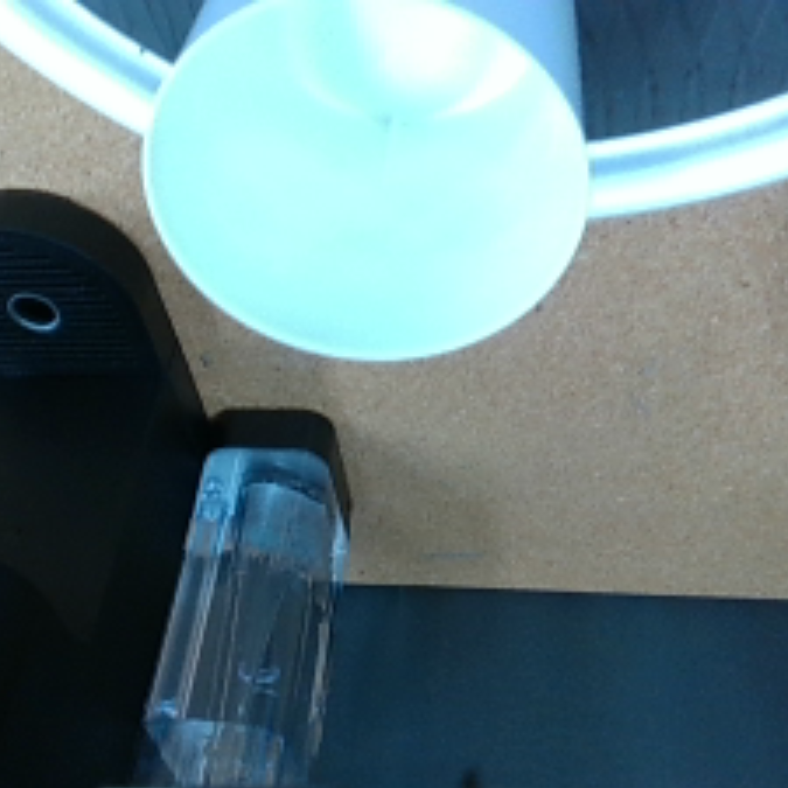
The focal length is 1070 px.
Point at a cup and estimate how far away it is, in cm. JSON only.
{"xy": [365, 166], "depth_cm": 23.1}
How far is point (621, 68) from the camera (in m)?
0.238
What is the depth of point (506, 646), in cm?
75.3
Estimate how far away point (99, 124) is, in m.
0.498
